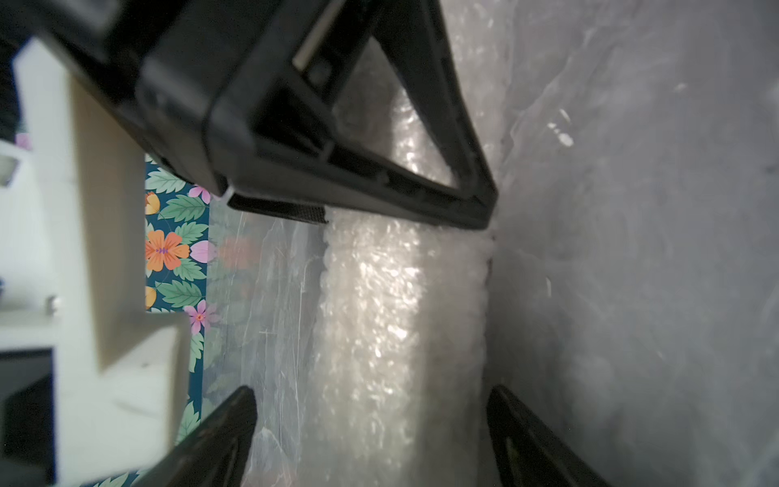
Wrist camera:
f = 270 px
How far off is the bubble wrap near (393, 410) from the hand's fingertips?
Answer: About 0.008 meters straight-line.
